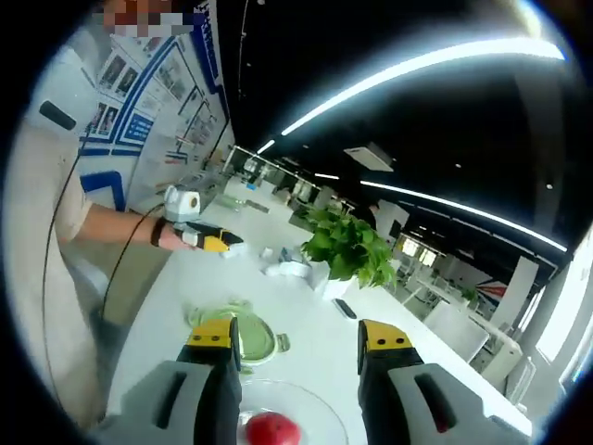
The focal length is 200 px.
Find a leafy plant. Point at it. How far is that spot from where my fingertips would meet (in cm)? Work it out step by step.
Where the fingertips would meet: pixel (321, 309), depth ~ 12.8 cm
Leafy plant: pixel (345, 241), depth ~ 59.8 cm
Forward = object depth - fingertip depth = 59.8 - 12.8 = 47.0 cm
Right of the fingertips ~ 11.1 cm
Down from the fingertips ~ -1.7 cm
Total distance = sqrt(forward**2 + right**2 + down**2) = sqrt(47.0**2 + 11.1**2 + (-1.7)**2) = 48.3 cm
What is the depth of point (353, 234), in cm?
61.8
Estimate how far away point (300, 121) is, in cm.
396.9
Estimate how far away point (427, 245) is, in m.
4.78
